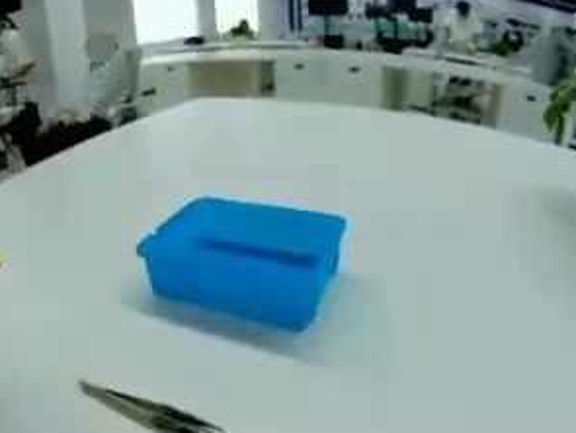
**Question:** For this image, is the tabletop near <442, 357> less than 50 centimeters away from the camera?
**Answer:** Yep

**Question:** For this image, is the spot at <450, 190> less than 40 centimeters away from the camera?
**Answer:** Nope

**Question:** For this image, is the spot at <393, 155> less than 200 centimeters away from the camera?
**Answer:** Yep

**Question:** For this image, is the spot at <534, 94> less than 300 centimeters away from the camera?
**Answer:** Yep

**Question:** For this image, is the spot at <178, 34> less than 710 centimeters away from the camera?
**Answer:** Yep

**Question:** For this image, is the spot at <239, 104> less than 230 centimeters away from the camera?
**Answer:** Yep

